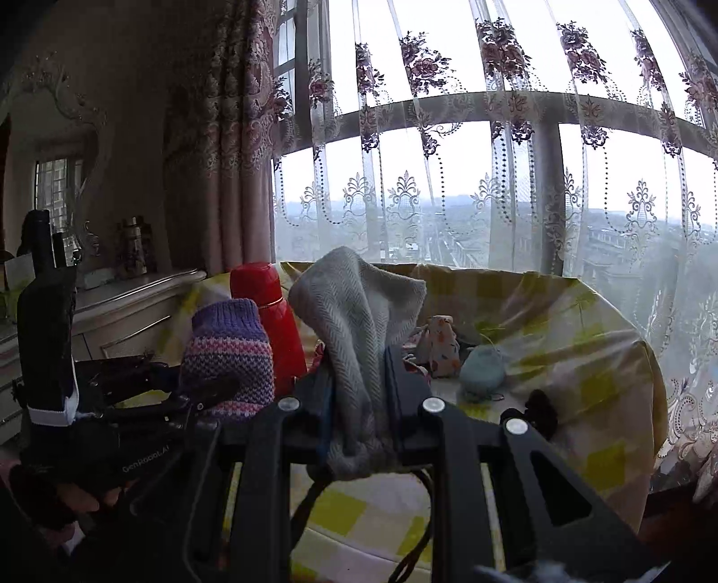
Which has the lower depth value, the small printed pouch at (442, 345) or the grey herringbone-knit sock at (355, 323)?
the grey herringbone-knit sock
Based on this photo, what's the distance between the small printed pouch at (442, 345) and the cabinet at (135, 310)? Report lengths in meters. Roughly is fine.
0.65 m
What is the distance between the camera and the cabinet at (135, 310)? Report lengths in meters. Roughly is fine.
0.45 m
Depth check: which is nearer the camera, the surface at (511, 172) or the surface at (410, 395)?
the surface at (410, 395)
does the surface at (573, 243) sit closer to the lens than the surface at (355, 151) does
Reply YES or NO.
YES
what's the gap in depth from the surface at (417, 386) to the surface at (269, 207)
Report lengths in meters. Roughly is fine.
0.66 m
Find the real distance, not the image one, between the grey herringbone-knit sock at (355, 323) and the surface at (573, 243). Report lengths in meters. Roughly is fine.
0.68 m
